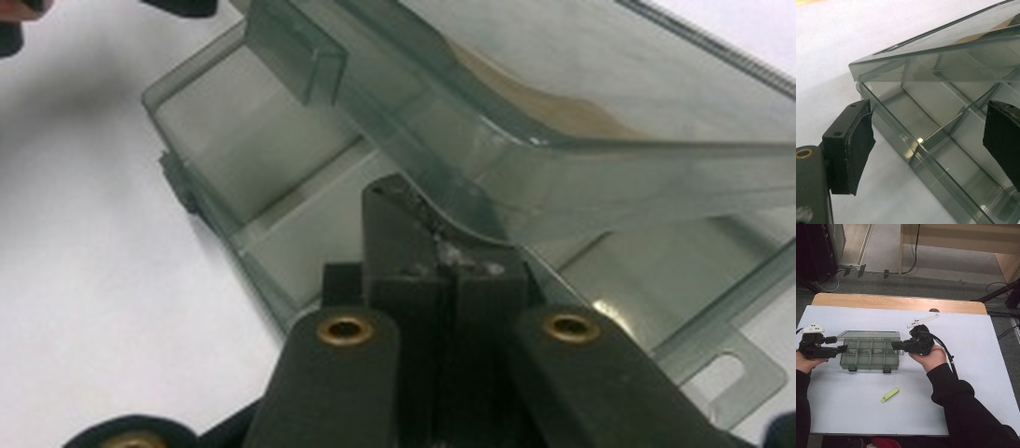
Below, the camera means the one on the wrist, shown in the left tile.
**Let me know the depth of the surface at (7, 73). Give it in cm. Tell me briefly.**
From where the picture was taken, the surface at (7, 73) is about 37.2 cm away.

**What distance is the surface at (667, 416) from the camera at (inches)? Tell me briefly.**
From the lens, the surface at (667, 416) is about 2.4 in away.

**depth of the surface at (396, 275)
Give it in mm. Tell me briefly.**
The depth of the surface at (396, 275) is 83 mm.

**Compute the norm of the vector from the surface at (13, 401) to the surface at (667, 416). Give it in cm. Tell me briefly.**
Straight-line distance, the surface at (13, 401) to the surface at (667, 416): 25.8 cm.

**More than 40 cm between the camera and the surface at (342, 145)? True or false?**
false

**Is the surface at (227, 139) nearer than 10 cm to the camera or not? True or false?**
false

